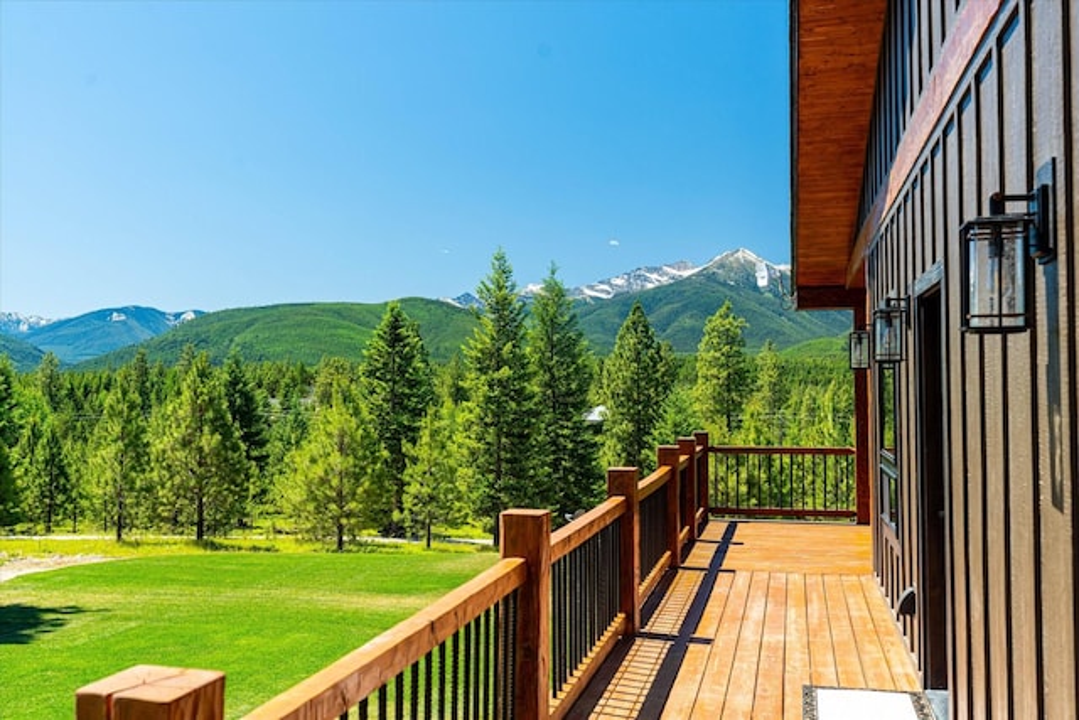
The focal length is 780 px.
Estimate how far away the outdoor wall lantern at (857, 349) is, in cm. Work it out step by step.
Opposite edges: (859, 329), (859, 369)
Actual size: about 37.0 cm
Size in pixels = 369 - 329 = 40 px
Distance = focal length * actual size / size in pixels = 780 * 37.0 / 40 = 721.5 cm
